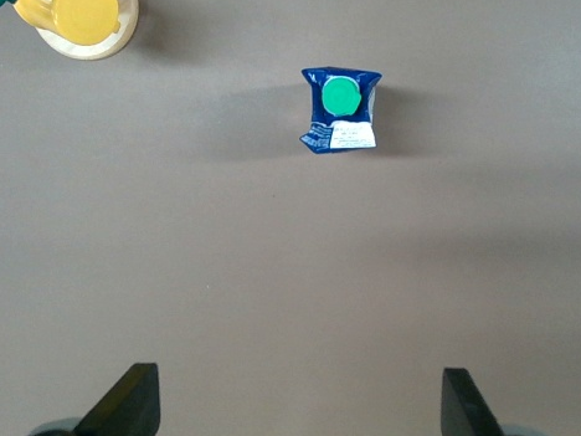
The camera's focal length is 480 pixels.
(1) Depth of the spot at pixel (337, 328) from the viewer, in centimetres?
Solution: 66.0cm
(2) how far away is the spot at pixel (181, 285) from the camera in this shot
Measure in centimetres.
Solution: 67.2cm
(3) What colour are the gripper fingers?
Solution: The gripper fingers are black.
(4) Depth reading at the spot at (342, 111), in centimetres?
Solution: 40.2cm
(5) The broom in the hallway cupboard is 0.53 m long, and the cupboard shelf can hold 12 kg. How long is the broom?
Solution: The broom is 0.53 m long.
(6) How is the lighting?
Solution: The lighting is soft and somewhat dim, with faint shadows on the surface.
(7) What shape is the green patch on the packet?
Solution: Roughly round
